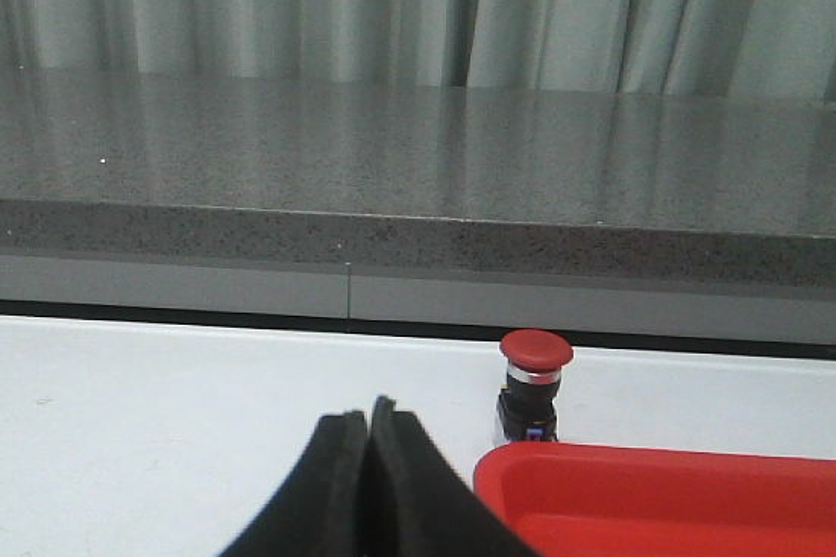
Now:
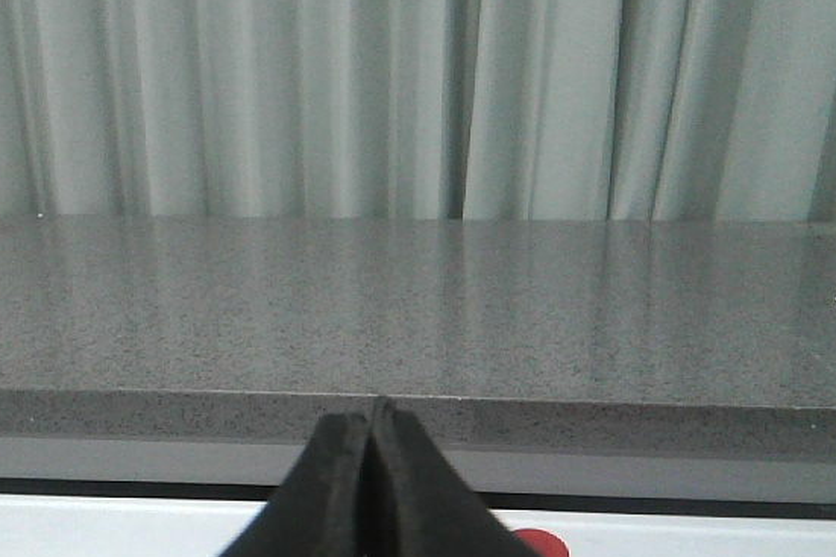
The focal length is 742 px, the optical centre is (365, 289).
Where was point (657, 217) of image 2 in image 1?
[669, 92]
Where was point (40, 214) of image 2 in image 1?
[20, 66]
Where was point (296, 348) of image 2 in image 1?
[290, 177]
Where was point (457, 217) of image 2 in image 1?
[460, 85]
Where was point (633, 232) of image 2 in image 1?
[644, 102]
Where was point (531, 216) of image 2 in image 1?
[538, 86]
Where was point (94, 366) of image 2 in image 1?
[75, 183]
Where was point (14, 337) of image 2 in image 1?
out of view
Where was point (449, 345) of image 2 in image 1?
[452, 180]
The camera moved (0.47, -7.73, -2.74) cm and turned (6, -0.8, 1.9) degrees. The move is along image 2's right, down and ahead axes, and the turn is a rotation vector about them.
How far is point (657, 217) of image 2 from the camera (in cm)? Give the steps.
Same point in image 1: (669, 92)
Lens distortion: small
Corrected for the turn = (669, 92) rotated by (-6, 0.8, -1.9) degrees = (669, 162)
Parallax in y = 162 − 217 = -55 px
Pixels from centre = 162 − 289 = -127 px
Depth = (focal length × move down − pixels from centre × move ahead) / parallax = (742 × (-7.73) − (-127) × (-2.74)) / (-55) = (-5735.66 − 347.98) / (-55) = -6083.64 / (-55) = 110.6 cm
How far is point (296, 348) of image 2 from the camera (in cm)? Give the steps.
Same point in image 1: (290, 177)
Lens distortion: small
Corrected for the turn = (290, 177) rotated by (-6, 0.8, -1.9) degrees = (299, 258)
Parallax in y = 258 − 348 = -90 px
Pixels from centre = 258 − 289 = -31 px
Depth = (focal length × move down − pixels from centre × move ahead) / parallax = (742 × (-7.73) − (-31) × (-2.74)) / (-90) = (-5735.66 − 84.94) / (-90) = -5820.6 / (-90) = 64.7 cm
